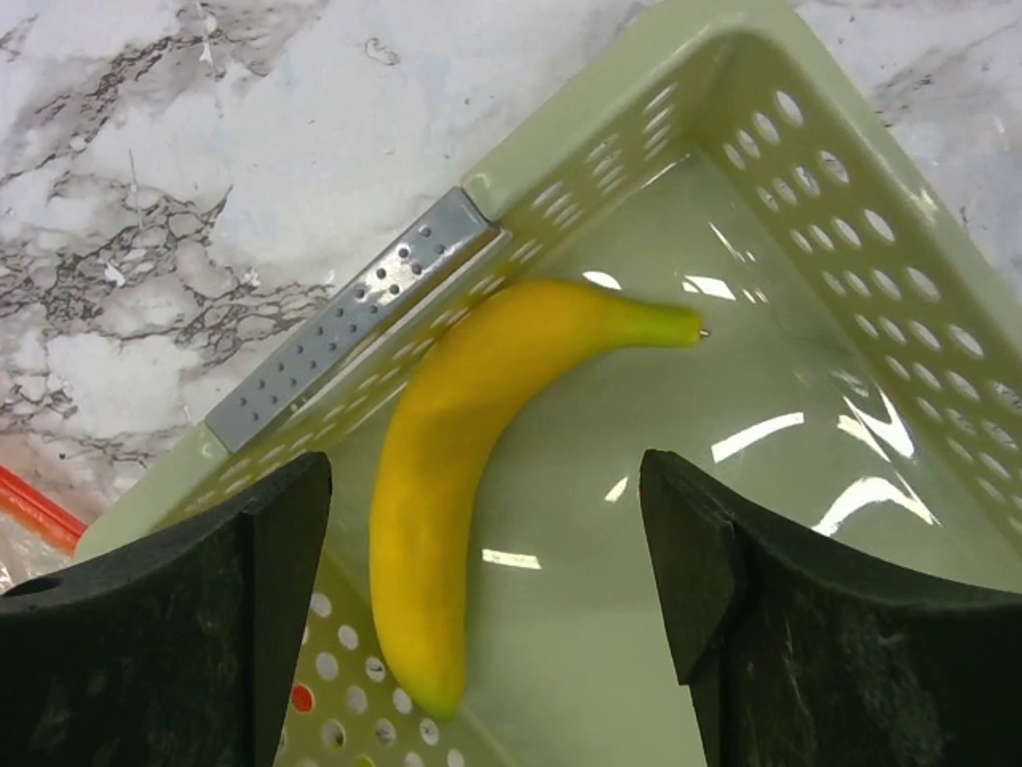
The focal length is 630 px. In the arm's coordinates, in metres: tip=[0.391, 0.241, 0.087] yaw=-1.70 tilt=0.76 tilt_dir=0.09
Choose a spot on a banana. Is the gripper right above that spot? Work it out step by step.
Banana: at (537, 328)
Going straight down, the gripper lands at: (529, 412)
Offset right in the image ≈ 0.006 m
Offset up in the image ≈ 0.030 m
Image right, in the arm's axes = (cos(yaw), sin(yaw)) = (cos(-1.70), sin(-1.70)) = (-0.129, -0.992)
Image up, in the arm's axes = (-sin(yaw), cos(yaw)) = (0.992, -0.129)
Move = offset right × image right + offset up × image up = 0.006 × (-0.129, -0.992) + 0.030 × (0.992, -0.129) = (0.029, -0.010) m
Target = tip + move = (0.391, 0.241) + (0.029, -0.010) = (0.420, 0.231) m
Distance to move = √(0.029² + (-0.010)²) = 0.031 m
Lined up (within 0.02 m)? 0.031 ≥ 0.02, so no
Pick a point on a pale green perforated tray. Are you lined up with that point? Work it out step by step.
Pale green perforated tray: at (711, 168)
Going straight down, the gripper lands at: (529, 412)
Offset right in the image ≈ 0.056 m
Offset up in the image ≈ 0.077 m
Image right, in the arm's axes = (cos(yaw), sin(yaw)) = (cos(-1.70), sin(-1.70)) = (-0.129, -0.992)
Image up, in the arm's axes = (-sin(yaw), cos(yaw)) = (0.992, -0.129)
Move = offset right × image right + offset up × image up = 0.056 × (-0.129, -0.992) + 0.077 × (0.992, -0.129) = (0.069, -0.065) m
Target = tip + move = (0.391, 0.241) + (0.069, -0.065) = (0.460, 0.176) m
Distance to move = √(0.069² + (-0.065)²) = 0.095 m
Lined up (within 0.02 m)? 0.095 ≥ 0.02, so no
